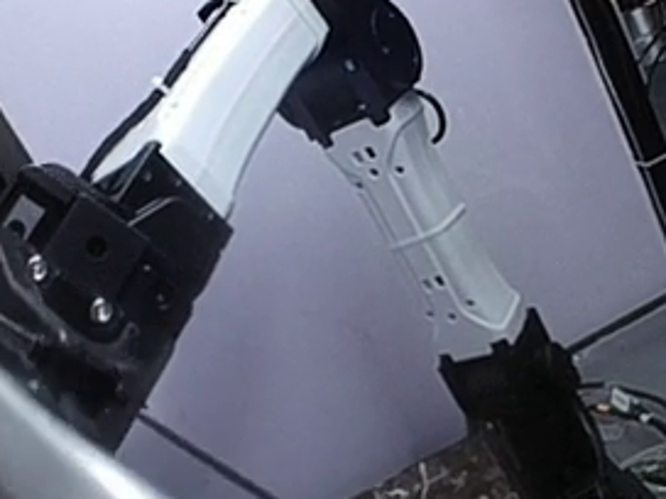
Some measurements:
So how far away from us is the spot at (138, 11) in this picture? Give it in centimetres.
78.8

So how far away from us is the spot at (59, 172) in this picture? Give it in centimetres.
25.2

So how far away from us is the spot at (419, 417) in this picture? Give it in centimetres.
87.5

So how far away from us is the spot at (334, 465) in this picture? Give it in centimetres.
87.8

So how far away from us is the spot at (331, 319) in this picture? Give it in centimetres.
85.1

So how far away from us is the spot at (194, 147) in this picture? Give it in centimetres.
39.0

